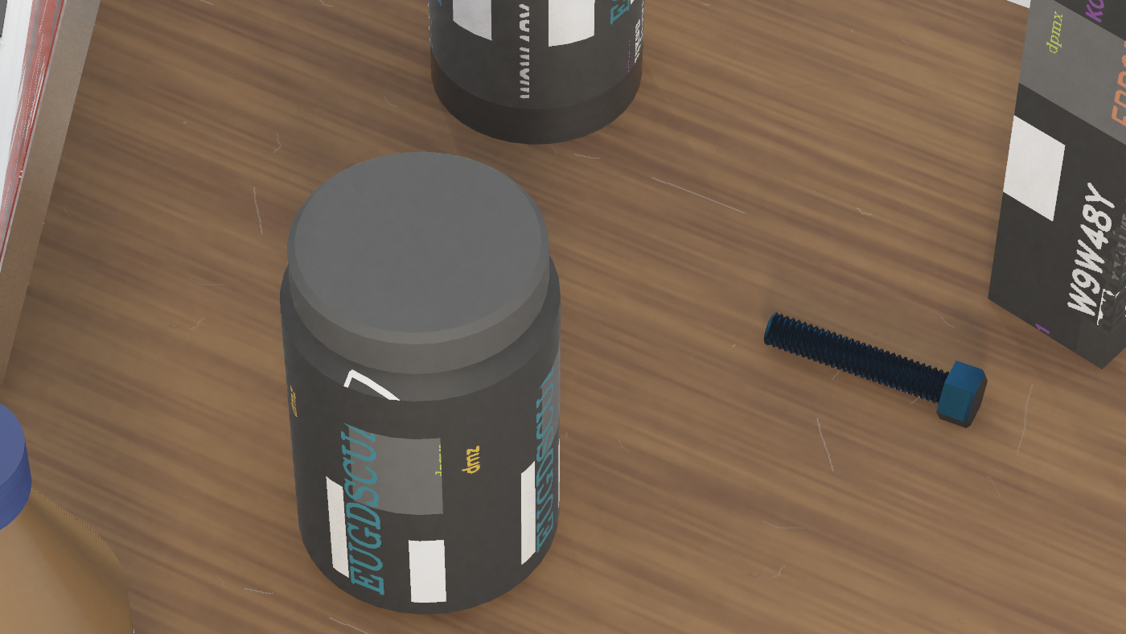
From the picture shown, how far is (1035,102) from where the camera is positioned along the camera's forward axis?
930 millimetres

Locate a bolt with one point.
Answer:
(885, 368)

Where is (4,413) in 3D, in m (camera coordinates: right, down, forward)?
(-0.117, 0.020, 0.723)

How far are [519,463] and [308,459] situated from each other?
5.5 cm

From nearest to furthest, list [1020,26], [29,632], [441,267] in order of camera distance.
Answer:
[29,632] → [441,267] → [1020,26]

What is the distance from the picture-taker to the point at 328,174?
1028mm

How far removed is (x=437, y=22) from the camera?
1.025 meters

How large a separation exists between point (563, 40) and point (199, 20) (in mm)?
131

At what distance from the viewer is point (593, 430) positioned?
963mm

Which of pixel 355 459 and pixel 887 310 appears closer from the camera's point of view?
pixel 355 459

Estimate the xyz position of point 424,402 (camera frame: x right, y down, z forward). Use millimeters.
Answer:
(-34, 21, 848)

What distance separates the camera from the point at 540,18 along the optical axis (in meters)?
0.998

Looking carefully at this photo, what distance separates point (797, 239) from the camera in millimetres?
1011

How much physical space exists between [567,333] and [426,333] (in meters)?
0.155

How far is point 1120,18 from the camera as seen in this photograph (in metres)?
0.887

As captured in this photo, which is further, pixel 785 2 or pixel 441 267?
pixel 785 2

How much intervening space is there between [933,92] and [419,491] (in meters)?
0.259

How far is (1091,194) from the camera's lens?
0.936 metres
